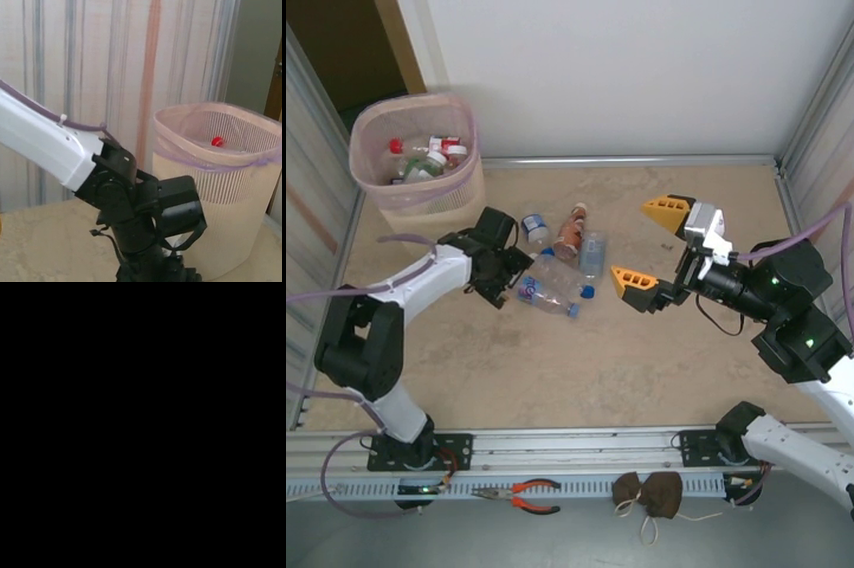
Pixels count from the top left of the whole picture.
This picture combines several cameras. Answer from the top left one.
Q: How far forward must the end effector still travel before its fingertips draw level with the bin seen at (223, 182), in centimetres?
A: 32.7 cm
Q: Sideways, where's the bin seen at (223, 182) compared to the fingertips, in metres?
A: right by 0.122 m
